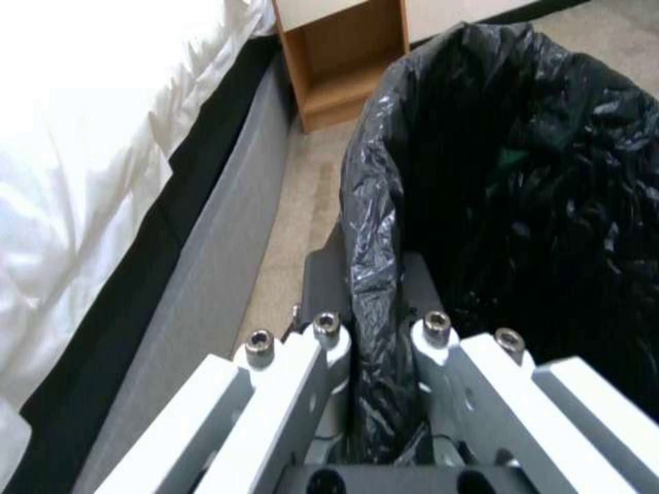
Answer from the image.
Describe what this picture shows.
A robot gripper holds the edge of a black plastic bag lining what looks like a bin, beside a bed-like piece of furniture with white fabric and a small wooden cabinet on a beige floor.
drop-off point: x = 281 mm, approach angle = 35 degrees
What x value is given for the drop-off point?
281 mm
what is distance of the crinkly black bag seen at 522,178 to the camera
The range from the camera to the crinkly black bag seen at 522,178 is 7 in.
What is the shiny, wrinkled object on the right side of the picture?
It is a plastic bag that looks like a trash bin liner.
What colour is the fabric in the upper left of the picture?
The fabric is white.
